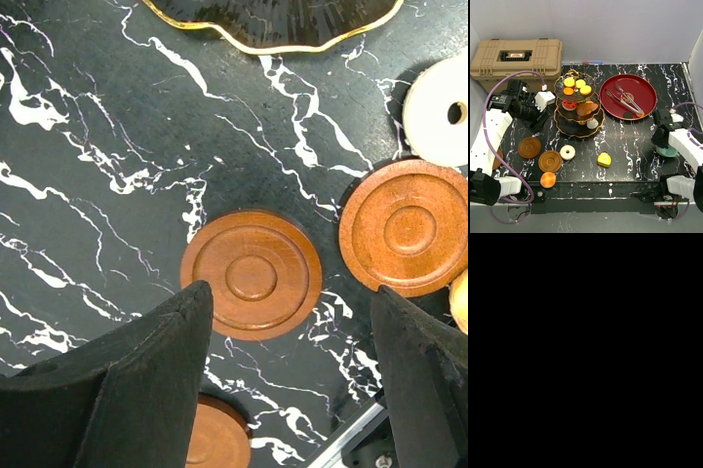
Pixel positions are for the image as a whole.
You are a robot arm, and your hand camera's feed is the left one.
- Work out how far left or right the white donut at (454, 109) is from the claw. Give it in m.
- The side-to-side move that centers the gripper on the white donut at (454, 109) is 0.110 m to the right.
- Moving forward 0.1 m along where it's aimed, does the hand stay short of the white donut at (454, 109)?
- Yes
